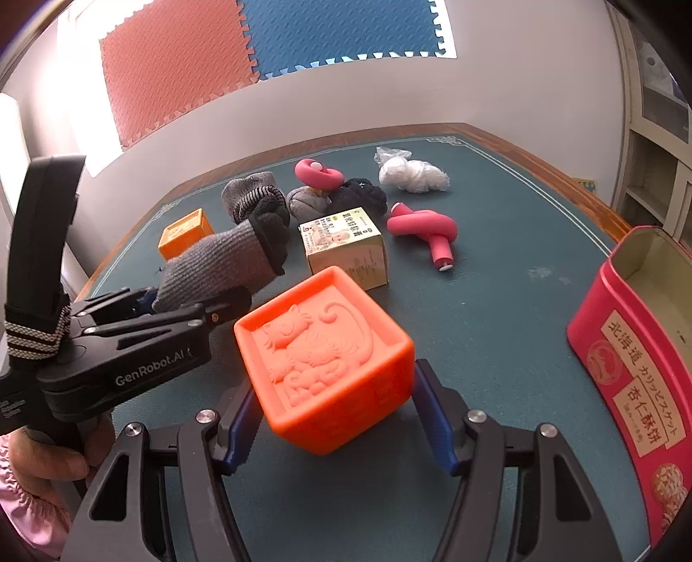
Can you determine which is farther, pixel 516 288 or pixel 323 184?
pixel 323 184

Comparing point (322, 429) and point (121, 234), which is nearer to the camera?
point (322, 429)

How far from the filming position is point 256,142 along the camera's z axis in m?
0.679

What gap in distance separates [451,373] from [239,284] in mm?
136

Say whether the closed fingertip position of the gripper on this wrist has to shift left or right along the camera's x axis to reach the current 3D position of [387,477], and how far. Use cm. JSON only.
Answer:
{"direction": "right", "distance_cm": 2.1}

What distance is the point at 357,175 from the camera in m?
0.369

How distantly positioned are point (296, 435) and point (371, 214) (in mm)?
204

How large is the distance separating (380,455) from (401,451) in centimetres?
1.0

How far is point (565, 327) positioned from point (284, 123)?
0.798 metres

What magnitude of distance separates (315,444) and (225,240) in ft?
0.403

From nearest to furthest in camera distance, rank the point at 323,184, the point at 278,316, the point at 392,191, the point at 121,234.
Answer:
the point at 278,316 < the point at 323,184 < the point at 392,191 < the point at 121,234

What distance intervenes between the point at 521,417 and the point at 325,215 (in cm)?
22.6

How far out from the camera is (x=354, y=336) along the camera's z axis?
92 mm

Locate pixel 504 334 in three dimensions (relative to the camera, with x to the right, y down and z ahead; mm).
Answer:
(103, 25, 142)

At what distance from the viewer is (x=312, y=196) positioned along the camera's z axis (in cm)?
23.8

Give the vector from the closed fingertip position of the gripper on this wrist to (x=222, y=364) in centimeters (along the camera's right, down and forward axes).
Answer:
(-8.4, 1.3, 4.1)

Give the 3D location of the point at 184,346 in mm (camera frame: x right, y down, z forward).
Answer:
(-64, 21, 95)

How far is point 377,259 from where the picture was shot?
0.580 feet

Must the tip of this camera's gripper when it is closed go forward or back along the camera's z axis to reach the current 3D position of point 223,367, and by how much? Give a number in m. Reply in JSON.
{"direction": "forward", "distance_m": 0.039}

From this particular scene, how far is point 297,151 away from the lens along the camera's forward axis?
22.95 inches

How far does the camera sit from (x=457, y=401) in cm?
7.9

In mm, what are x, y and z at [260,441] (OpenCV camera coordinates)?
(-44, 81, 127)

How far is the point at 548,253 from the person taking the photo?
0.182 meters

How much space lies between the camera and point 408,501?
9.2cm

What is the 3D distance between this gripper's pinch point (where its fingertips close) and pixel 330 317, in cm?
4.2

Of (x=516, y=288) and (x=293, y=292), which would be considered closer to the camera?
(x=293, y=292)

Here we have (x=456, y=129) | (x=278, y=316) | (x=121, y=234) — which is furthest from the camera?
(x=121, y=234)
